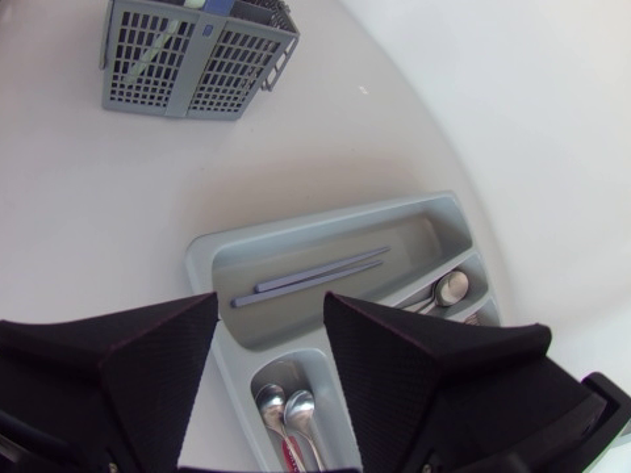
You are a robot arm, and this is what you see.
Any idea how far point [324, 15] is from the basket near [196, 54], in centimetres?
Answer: 57.8 centimetres
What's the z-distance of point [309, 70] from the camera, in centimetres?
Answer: 41.8 centimetres
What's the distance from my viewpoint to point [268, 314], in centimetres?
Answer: 22.7 centimetres
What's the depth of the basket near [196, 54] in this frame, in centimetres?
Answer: 19.6 centimetres
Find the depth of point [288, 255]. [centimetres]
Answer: 25.7 centimetres
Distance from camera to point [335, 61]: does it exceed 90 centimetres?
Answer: no
